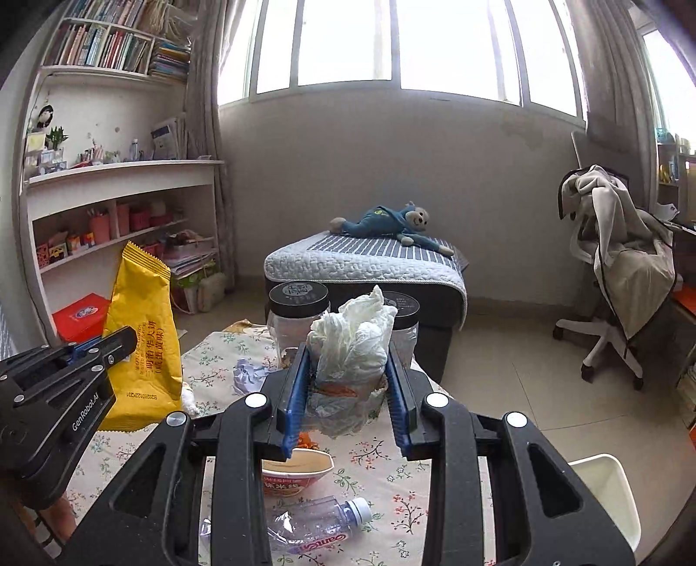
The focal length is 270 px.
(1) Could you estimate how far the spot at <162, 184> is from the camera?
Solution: approx. 85.3 cm
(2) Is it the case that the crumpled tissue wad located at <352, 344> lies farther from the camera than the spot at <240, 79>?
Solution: nope
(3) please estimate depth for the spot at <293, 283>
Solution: approx. 43.9 cm
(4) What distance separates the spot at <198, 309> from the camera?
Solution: approx. 120.7 cm
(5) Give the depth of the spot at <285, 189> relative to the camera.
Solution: approx. 124.4 cm
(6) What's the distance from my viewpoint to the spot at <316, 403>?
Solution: approx. 9.6 cm
